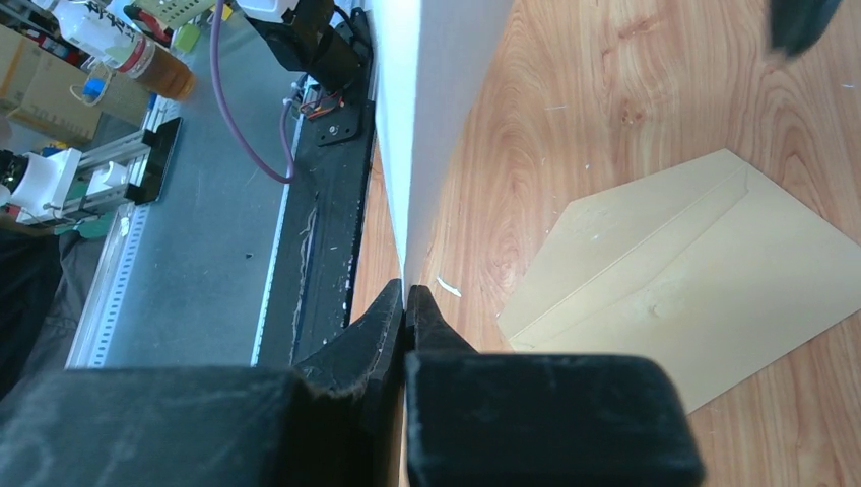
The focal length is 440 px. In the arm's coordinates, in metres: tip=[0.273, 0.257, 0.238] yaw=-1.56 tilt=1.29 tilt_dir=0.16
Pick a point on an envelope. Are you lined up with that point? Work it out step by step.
Envelope: pixel (691, 273)
Going straight down, the gripper lands at: (553, 359)
Offset right in the picture ≈ 0.104 m
Offset up in the picture ≈ 0.053 m
Picture right, in the arm's axes = (cos(yaw), sin(yaw)) = (cos(-1.56), sin(-1.56)) = (0.011, -1.000)
Picture up, in the arm's axes = (-sin(yaw), cos(yaw)) = (1.000, 0.011)
Move = offset right · picture right + offset up · picture up = 0.104 · (0.011, -1.000) + 0.053 · (1.000, 0.011) = (0.054, -0.103) m
Target = tip + move = (0.273, 0.257) + (0.054, -0.103) = (0.327, 0.154) m
Distance to move = √(0.054² + (-0.103)²) = 0.116 m
Lined up (within 0.02 m)? 0.116 ≥ 0.02, so no
